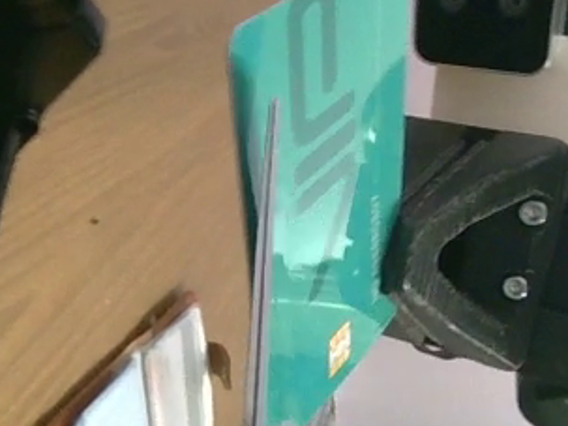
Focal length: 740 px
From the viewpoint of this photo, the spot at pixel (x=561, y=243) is twenty-two centimetres away.
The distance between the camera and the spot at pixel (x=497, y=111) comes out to twenty-three centimetres.
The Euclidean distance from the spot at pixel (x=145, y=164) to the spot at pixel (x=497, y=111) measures twenty centimetres.
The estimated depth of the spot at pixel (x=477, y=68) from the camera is twenty-three centimetres.
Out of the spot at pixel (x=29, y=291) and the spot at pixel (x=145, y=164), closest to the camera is the spot at pixel (x=29, y=291).
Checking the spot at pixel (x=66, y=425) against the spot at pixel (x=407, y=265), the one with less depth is the spot at pixel (x=407, y=265).
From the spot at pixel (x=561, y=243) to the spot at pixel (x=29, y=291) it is nineteen centimetres.
